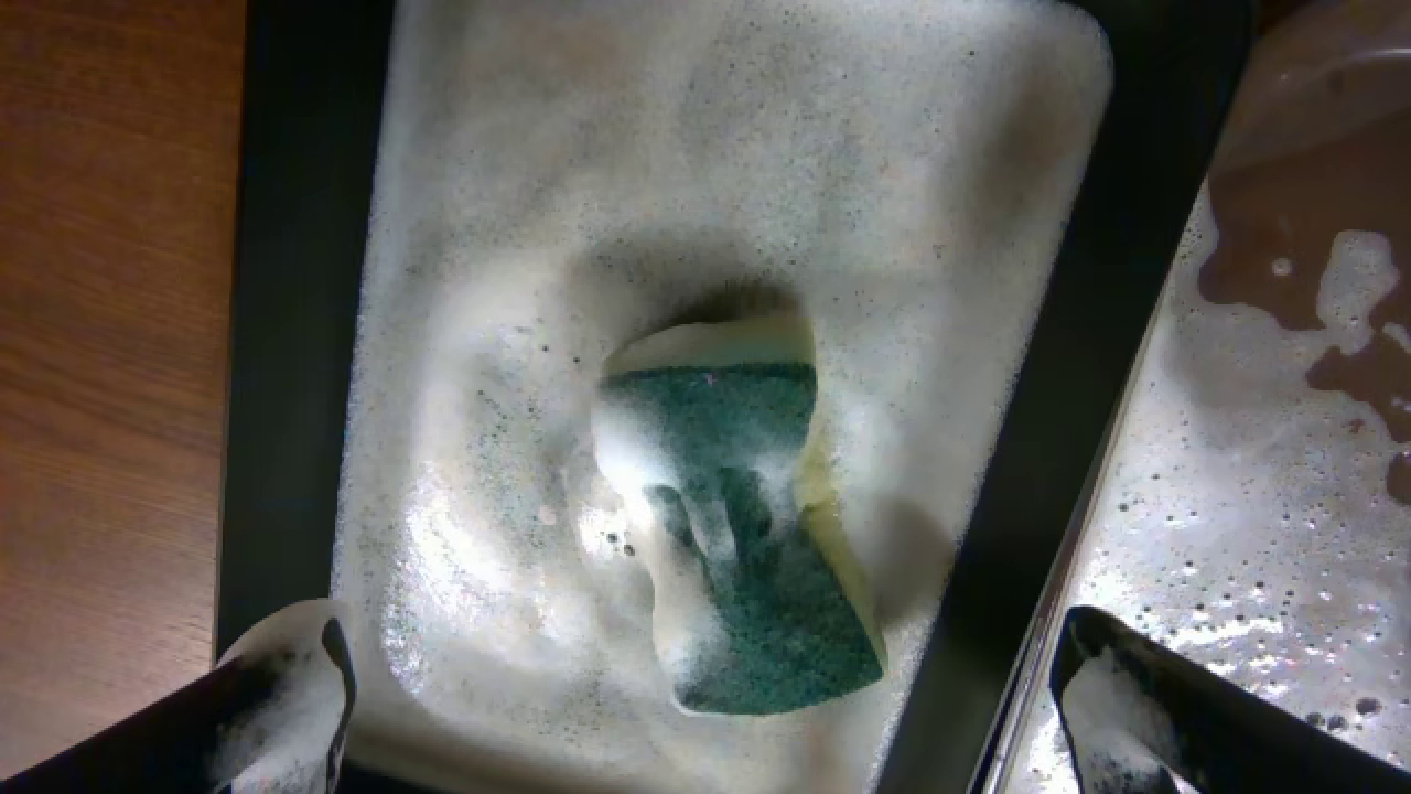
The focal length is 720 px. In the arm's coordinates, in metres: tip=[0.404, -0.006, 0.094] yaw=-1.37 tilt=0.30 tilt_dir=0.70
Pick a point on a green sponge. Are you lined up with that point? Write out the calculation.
Green sponge: at (750, 561)
Going straight down, the gripper lands at: (748, 492)
Gap right in the picture ≈ 0.001 m
Gap up in the picture ≈ -0.016 m
Picture right, in the arm's axes = (cos(yaw), sin(yaw)) = (cos(-1.37), sin(-1.37)) = (0.199, -0.980)
Picture up, in the arm's axes = (-sin(yaw), cos(yaw)) = (0.980, 0.199)
Move = gap right · picture right + gap up · picture up = 0.001 · (0.199, -0.980) + (-0.016) · (0.980, 0.199) = (-0.015, -0.004) m
Goal = tip + move = (0.404, -0.006) + (-0.015, -0.004) = (0.389, -0.010) m
Length of the move = √((-0.015)² + (-0.004)²) = 0.016 m
Lined up (within 0.02 m)? 0.016 < 0.02, so yes
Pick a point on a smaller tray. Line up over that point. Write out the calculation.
Smaller tray: at (298, 331)
Going straight down, the gripper lands at: (748, 492)
Gap right in the picture ≈ -0.123 m
Gap up in the picture ≈ 0.032 m
Picture right, in the arm's axes = (cos(yaw), sin(yaw)) = (cos(-1.37), sin(-1.37)) = (0.199, -0.980)
Picture up, in the arm's axes = (-sin(yaw), cos(yaw)) = (0.980, 0.199)
Move = gap right · picture right + gap up · picture up = -0.123 · (0.199, -0.980) + 0.032 · (0.980, 0.199) = (0.007, 0.127) m
Goal = tip + move = (0.404, -0.006) + (0.007, 0.127) = (0.411, 0.121) m
Length of the move = √(0.007² + 0.127²) = 0.127 m
Lined up already (within 0.02 m)? 0.127 ≥ 0.02, so no
